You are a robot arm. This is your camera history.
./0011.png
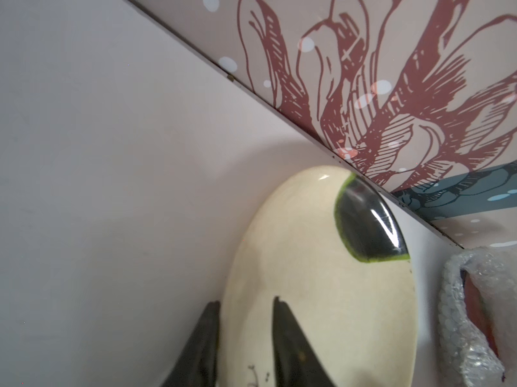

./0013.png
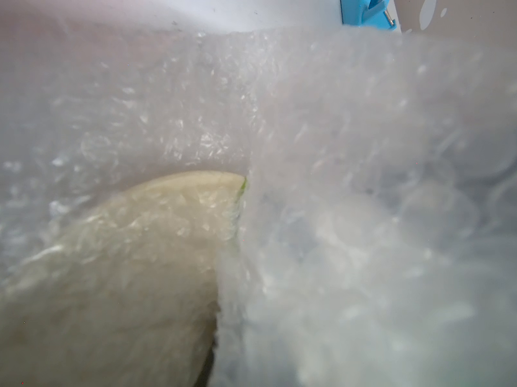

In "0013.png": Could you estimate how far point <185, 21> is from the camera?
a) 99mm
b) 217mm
a
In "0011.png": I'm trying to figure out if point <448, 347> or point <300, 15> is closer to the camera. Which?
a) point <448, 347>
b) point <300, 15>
b
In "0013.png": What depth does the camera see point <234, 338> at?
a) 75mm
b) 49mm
a
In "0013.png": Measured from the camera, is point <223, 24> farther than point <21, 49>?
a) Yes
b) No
a
